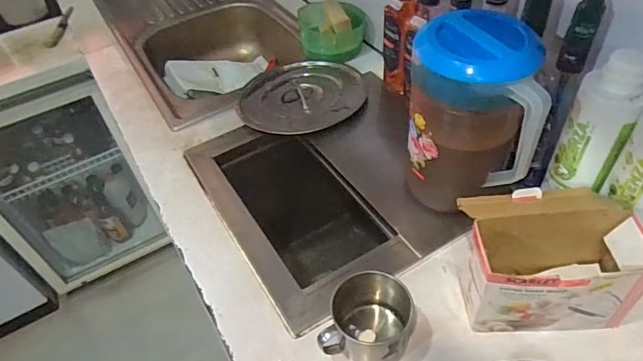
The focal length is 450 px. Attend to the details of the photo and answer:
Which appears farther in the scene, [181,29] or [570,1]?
[181,29]

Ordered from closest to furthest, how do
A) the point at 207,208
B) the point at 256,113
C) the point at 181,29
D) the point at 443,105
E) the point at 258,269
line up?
1. the point at 443,105
2. the point at 258,269
3. the point at 207,208
4. the point at 256,113
5. the point at 181,29

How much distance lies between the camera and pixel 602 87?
0.539m

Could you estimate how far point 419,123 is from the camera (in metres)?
0.615

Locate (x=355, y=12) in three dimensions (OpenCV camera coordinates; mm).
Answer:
(80, -393, 1049)

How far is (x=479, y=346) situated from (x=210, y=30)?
1.102 metres

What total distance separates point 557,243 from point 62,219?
5.219ft

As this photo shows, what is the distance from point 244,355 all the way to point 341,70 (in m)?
0.619

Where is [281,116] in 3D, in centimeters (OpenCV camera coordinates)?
(-8.0, -12.9, 90.7)

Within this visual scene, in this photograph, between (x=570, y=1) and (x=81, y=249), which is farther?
(x=81, y=249)

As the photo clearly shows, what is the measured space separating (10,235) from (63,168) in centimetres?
26.7

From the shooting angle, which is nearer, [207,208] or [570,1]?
[570,1]

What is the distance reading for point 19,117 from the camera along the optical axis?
1436 millimetres

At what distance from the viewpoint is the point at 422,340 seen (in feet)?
1.893

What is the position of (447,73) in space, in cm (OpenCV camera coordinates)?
(15.5, -13.2, 55.5)

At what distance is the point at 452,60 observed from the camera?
553 millimetres

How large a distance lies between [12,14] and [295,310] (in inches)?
51.50

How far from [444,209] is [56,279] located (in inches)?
59.64

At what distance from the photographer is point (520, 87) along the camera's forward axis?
506mm

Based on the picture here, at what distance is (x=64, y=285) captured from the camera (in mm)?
1663

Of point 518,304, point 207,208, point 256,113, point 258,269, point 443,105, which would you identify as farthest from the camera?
point 256,113

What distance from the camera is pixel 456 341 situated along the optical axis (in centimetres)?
57.2

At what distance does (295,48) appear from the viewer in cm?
122.0
